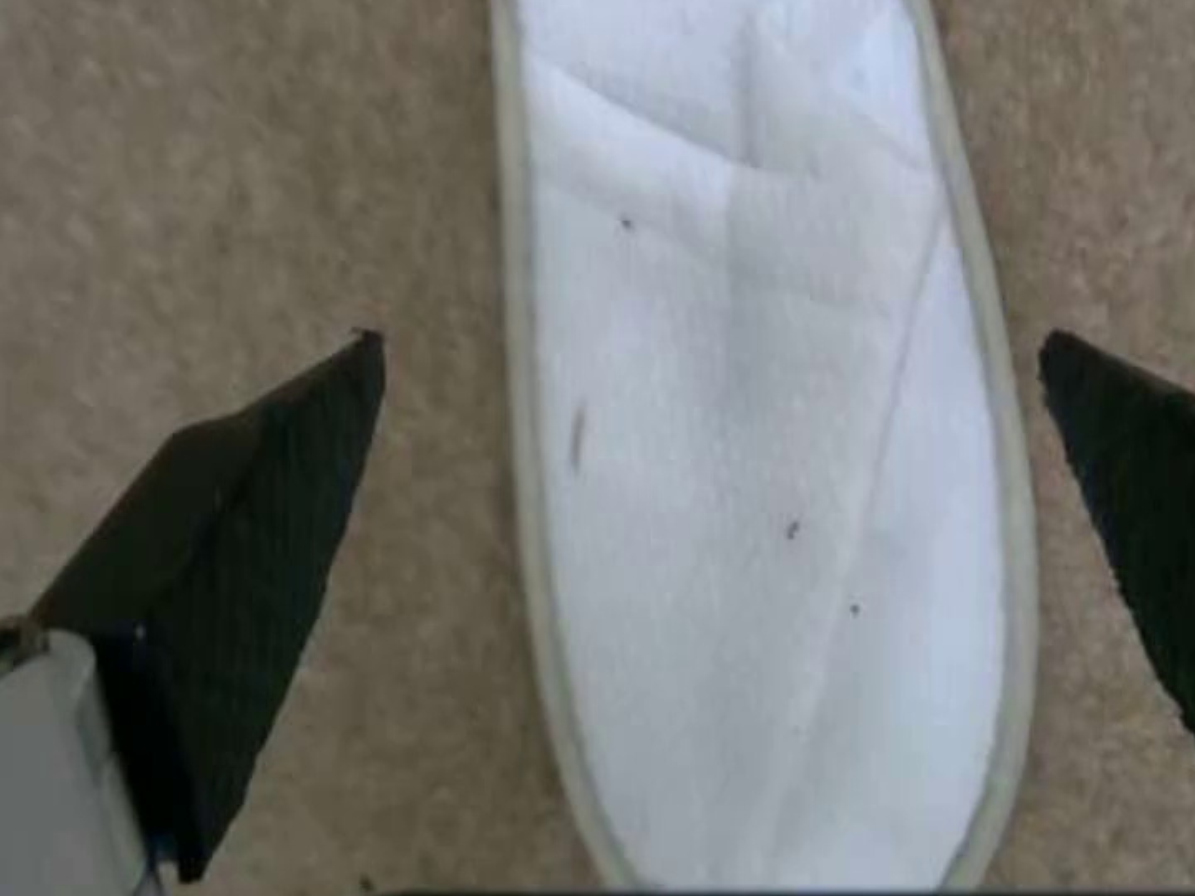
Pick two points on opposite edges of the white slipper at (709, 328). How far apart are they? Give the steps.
Actual span ≈ 11.4 cm
Edges: (509, 347), (998, 301)
Apparent span = √((998 − 509)² + (347 − 301)²) = 491 px
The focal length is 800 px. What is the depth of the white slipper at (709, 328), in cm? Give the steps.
Depth = focal length × actual span ÷ apparent span = 800 × 11.4 ÷ 491 = 18.6 cm
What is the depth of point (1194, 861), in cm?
18.5
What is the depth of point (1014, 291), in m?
0.184
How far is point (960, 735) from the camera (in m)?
0.186
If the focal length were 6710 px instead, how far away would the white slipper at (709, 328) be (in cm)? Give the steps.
Depth = focal length × actual span ÷ apparent span = 6710 × 11.4 ÷ 491 = 155.8 cm
